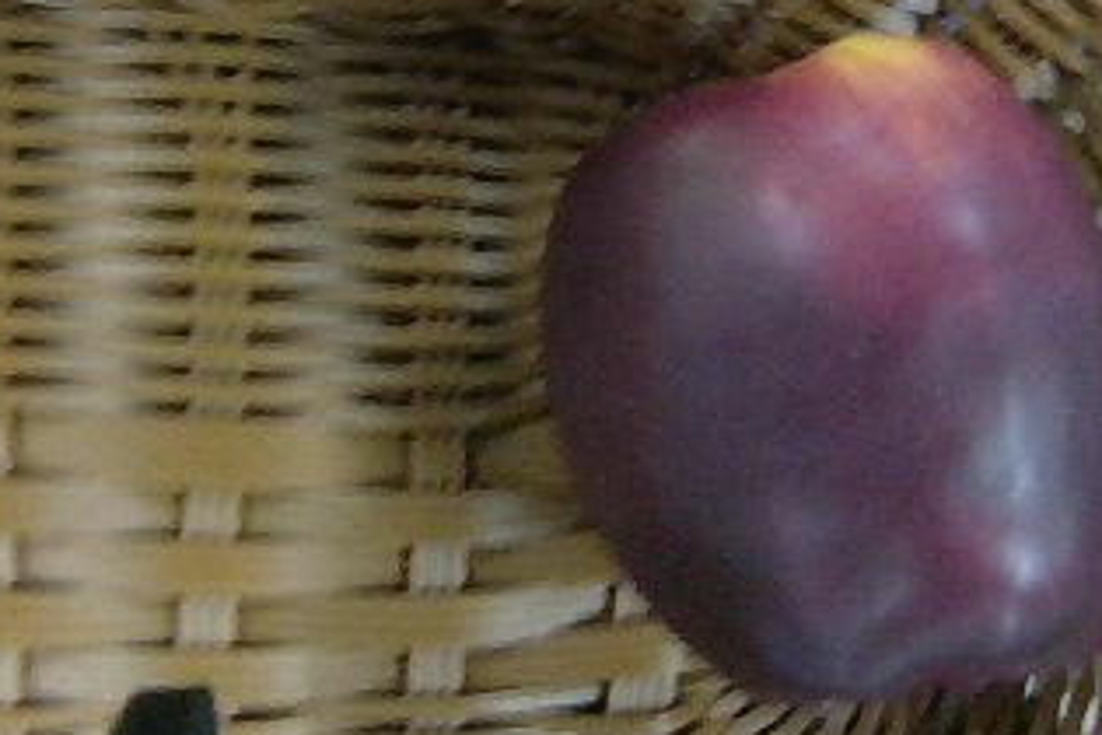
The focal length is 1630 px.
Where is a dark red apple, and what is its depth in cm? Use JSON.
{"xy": [844, 358], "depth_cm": 19.7}
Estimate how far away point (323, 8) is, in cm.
24.0
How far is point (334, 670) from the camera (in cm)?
23.6
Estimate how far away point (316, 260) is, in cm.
24.0
